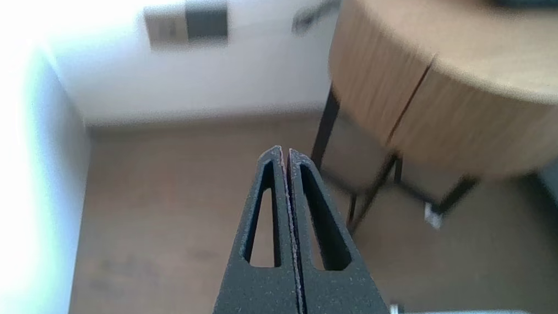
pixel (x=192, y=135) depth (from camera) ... 112 centimeters.
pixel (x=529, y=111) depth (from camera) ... 41 centimeters.
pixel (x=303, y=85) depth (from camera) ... 102 centimeters.
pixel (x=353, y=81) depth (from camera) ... 54 centimeters.
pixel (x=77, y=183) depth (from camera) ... 92 centimeters.
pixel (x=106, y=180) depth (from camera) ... 101 centimeters.
